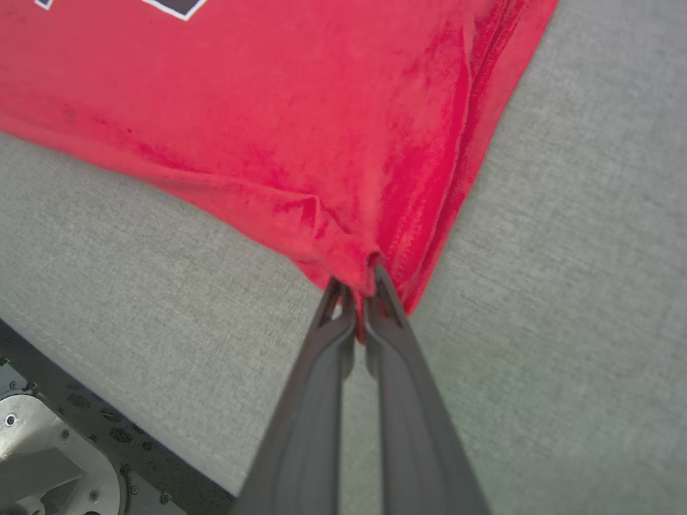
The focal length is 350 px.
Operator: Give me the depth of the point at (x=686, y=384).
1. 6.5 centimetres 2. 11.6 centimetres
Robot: 2. 11.6 centimetres
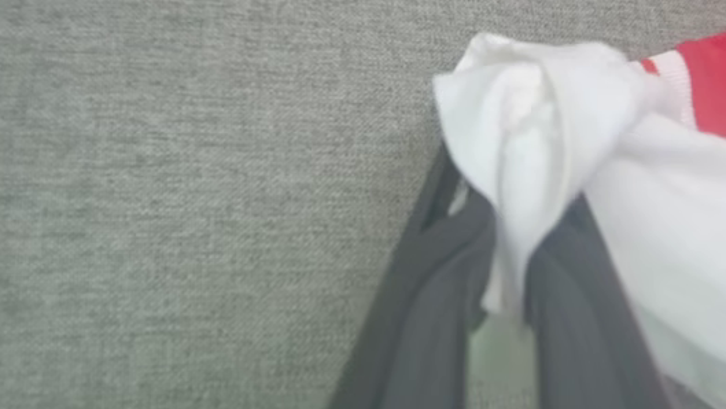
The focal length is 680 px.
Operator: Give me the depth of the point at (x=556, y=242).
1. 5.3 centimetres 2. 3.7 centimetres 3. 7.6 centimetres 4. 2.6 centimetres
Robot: 3. 7.6 centimetres
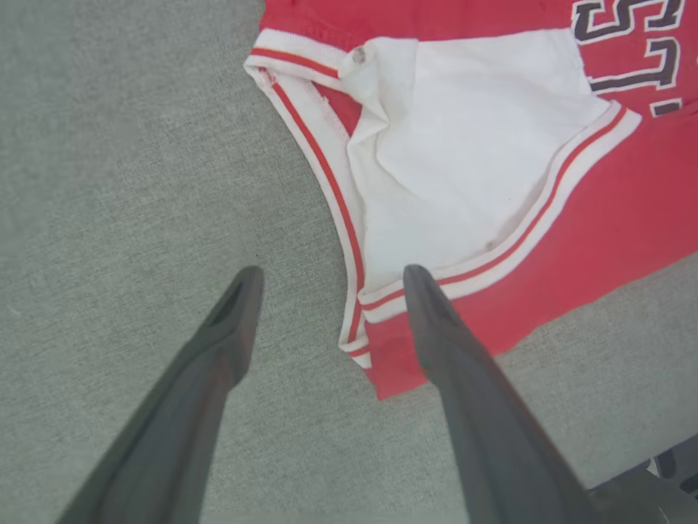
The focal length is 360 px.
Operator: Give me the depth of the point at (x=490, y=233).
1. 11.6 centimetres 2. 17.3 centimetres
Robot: 2. 17.3 centimetres
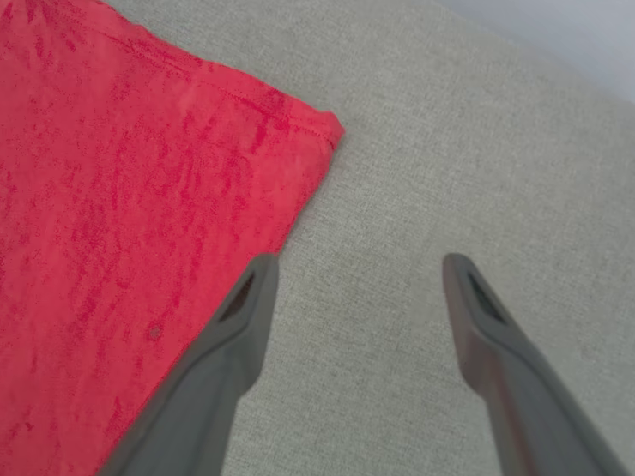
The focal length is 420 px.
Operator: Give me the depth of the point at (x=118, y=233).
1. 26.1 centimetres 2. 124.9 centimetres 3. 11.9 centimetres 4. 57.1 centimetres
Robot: 1. 26.1 centimetres
